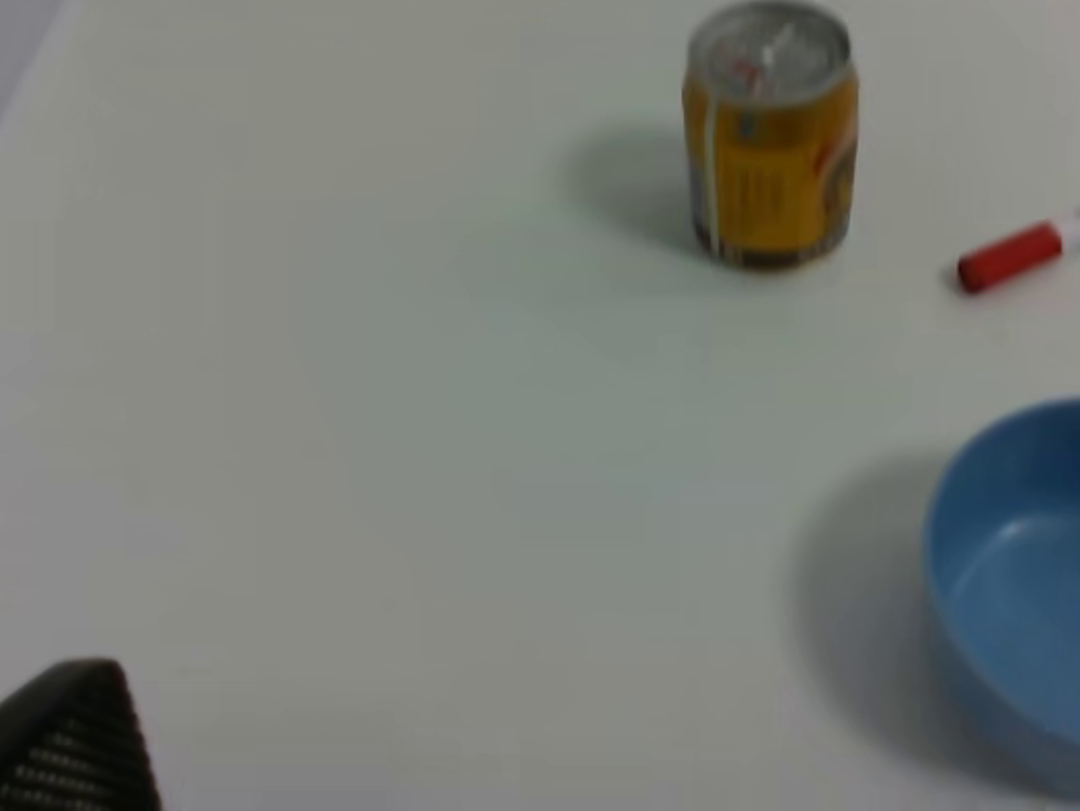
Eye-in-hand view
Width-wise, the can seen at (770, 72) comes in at 6.5 cm.
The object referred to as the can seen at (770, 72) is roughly 10.6 cm long.
